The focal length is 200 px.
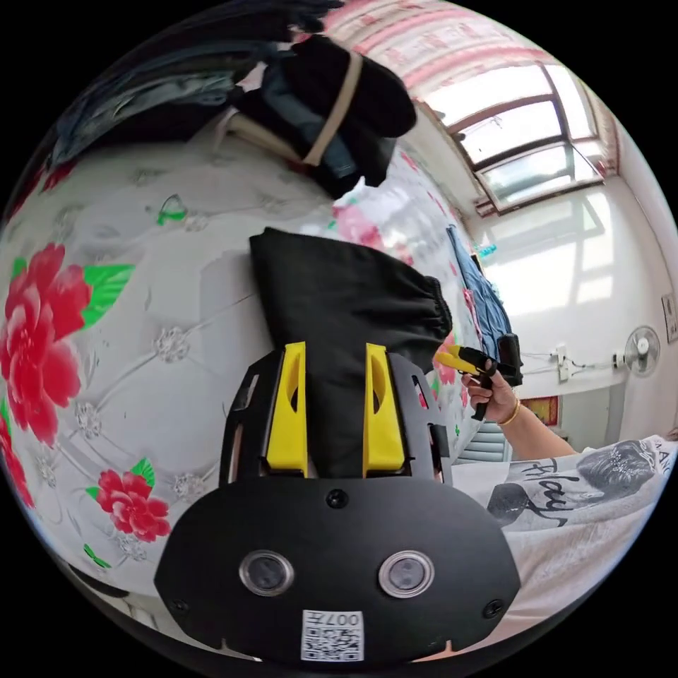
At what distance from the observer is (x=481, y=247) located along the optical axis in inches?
69.40

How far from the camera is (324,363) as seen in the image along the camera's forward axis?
22.0 cm

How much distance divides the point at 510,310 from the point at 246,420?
242.1cm

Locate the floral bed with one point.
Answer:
(142, 317)

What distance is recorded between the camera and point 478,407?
30.8cm

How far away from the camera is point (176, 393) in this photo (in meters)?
0.14

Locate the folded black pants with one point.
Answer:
(345, 303)

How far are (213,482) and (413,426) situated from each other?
0.630 feet

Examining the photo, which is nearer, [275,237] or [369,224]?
[275,237]

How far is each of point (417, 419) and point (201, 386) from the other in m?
0.18

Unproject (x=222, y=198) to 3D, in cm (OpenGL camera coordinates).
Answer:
(-15.9, 19.4, -19.4)

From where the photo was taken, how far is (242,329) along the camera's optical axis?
0.634 feet

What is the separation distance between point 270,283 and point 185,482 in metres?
0.22

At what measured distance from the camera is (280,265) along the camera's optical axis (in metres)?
0.21

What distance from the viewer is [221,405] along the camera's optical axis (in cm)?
16.4

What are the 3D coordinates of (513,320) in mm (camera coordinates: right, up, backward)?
(1799, 244, -1591)

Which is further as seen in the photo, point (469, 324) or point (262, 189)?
point (469, 324)

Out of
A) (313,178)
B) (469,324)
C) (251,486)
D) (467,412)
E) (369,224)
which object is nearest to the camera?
(251,486)

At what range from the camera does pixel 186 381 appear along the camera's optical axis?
0.15m
